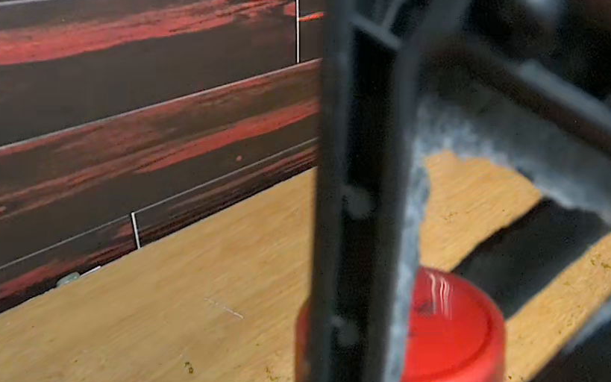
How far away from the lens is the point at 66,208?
1.744 ft

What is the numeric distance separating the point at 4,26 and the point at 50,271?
0.229m

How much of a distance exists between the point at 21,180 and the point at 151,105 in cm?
12.8

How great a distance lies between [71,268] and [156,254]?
0.079 metres

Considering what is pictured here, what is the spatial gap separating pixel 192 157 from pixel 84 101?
130mm

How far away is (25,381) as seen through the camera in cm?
45.5

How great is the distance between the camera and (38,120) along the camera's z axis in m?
0.480

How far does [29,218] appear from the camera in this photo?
0.515 m

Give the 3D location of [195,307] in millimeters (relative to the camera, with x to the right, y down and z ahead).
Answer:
(-98, 101, 507)

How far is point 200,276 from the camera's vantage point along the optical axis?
0.543 meters

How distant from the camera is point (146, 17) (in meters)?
0.499

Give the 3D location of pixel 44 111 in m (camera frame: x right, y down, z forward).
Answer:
(-0.222, -0.068, 0.480)

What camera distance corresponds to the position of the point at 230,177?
0.643 m

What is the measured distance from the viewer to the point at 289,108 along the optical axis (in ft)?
2.161

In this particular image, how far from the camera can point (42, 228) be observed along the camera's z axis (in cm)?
52.6

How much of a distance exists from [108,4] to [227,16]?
12.2 cm

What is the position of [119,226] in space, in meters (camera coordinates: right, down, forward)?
(-0.189, 0.033, 0.576)
